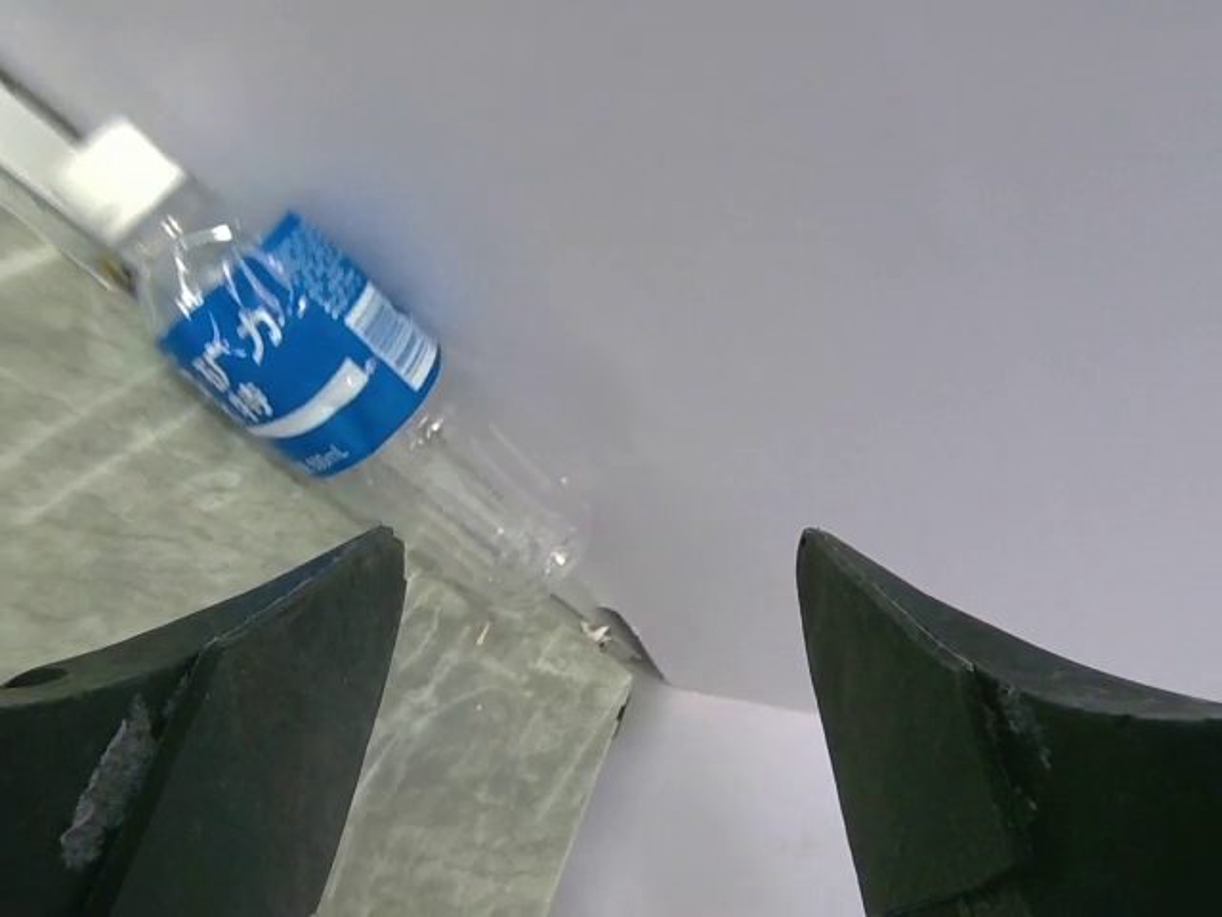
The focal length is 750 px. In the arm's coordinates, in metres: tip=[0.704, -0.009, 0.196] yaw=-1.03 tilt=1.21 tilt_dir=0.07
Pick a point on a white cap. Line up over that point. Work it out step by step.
White cap: at (117, 176)
Going straight down, the gripper lands at: (232, 543)
Offset right in the picture ~ -0.053 m
Offset up in the picture ~ 0.102 m
Picture right, in the arm's axes = (cos(yaw), sin(yaw)) = (cos(-1.03), sin(-1.03)) = (0.515, -0.857)
Picture up, in the arm's axes = (-sin(yaw), cos(yaw)) = (0.857, 0.515)
Move = offset right * picture right + offset up * picture up = -0.053 * (0.515, -0.857) + 0.102 * (0.857, 0.515) = (0.060, 0.098) m
New position = tip + move = (0.704, -0.009) + (0.060, 0.098) = (0.764, 0.089) m
Distance to move = sqrt(0.060**2 + 0.098**2) = 0.115 m
Already lined up (within 0.02 m)? 0.115 >= 0.02, so no
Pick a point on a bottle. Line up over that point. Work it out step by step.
Bottle: at (270, 319)
Going straight down, the gripper lands at: (232, 543)
Offset right in the picture ~ -0.016 m, after correcting for the viewing angle (in raw pixels, the point is right of the landing spot)
Offset up in the picture ~ 0.067 m
Picture right, in the arm's axes = (cos(yaw), sin(yaw)) = (cos(-1.03), sin(-1.03)) = (0.515, -0.857)
Picture up, in the arm's axes = (-sin(yaw), cos(yaw)) = (0.857, 0.515)
Move = offset right * picture right + offset up * picture up = -0.016 * (0.515, -0.857) + 0.067 * (0.857, 0.515) = (0.049, 0.048) m
New position = tip + move = (0.704, -0.009) + (0.049, 0.048) = (0.753, 0.039) m
Distance to move = sqrt(0.049**2 + 0.048**2) = 0.069 m
Already lined up (within 0.02 m)? 0.069 >= 0.02, so no
